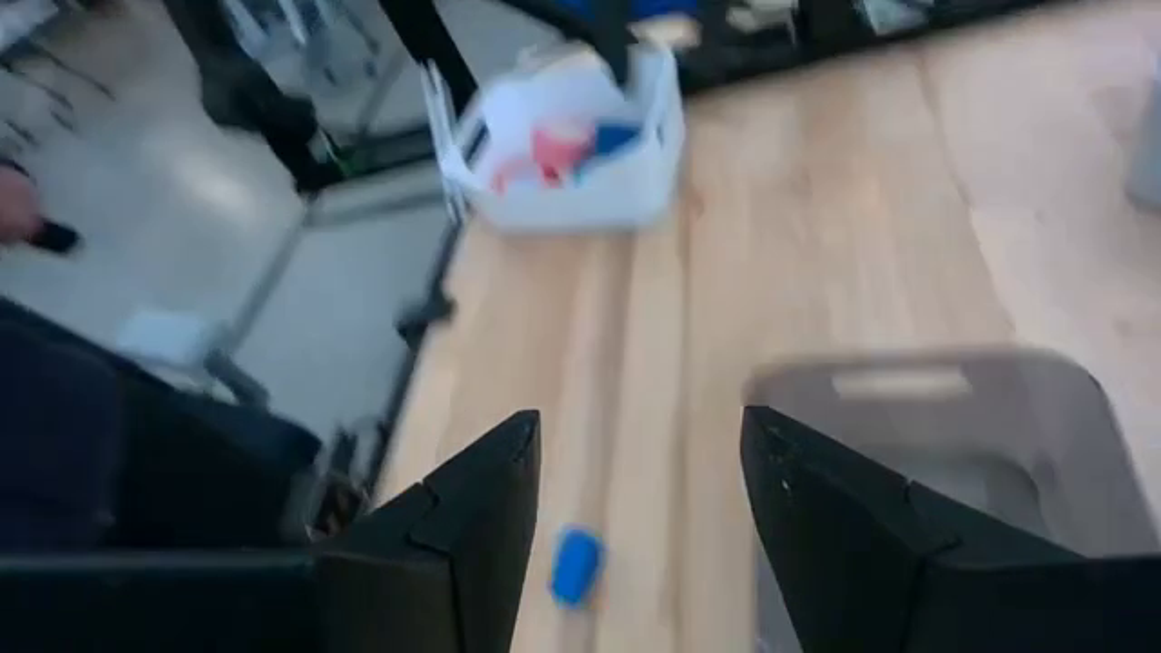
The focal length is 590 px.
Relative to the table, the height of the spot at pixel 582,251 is 0.0cm.
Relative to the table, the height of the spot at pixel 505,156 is 3.8cm.
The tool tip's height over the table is 24.1cm.
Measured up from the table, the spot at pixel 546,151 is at 4.5cm.
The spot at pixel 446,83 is 9.0cm above the table.
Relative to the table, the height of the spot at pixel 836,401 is 5.2cm.
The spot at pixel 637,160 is 6.4cm above the table.
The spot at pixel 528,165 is 3.1cm above the table.
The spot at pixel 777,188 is 0.0cm above the table.
